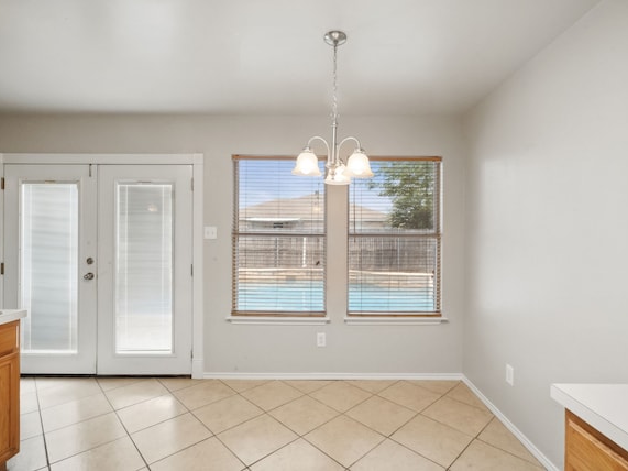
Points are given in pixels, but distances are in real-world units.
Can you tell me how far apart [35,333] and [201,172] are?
2.13 metres

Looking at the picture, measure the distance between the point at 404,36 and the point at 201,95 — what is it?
5.28ft

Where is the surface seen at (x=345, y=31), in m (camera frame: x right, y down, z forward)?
(0.18, -1.10, 1.69)

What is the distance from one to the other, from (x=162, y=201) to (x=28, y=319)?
64.2 inches

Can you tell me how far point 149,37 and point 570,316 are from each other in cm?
277

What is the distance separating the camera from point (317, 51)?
188 cm

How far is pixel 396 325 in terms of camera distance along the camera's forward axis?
2.87 metres

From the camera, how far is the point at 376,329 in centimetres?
288

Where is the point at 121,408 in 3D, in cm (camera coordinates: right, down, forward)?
(-145, 131, 244)

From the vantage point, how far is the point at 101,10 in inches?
62.8

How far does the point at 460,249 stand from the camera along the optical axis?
283 centimetres

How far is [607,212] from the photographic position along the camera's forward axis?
138 centimetres

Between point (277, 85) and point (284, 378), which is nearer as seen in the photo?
point (277, 85)

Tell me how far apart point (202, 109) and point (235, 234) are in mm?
1148

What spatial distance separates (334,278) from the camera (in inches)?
114

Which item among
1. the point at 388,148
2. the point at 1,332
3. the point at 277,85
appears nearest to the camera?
the point at 1,332

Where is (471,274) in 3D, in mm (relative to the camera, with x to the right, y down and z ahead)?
(1384, 341, 2692)

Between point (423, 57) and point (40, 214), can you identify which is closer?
point (423, 57)

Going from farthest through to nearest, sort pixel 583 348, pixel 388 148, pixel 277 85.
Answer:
pixel 388 148 → pixel 277 85 → pixel 583 348

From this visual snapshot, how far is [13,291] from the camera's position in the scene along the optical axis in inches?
117

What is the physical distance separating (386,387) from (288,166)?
2.18m

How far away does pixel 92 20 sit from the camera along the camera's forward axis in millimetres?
1674
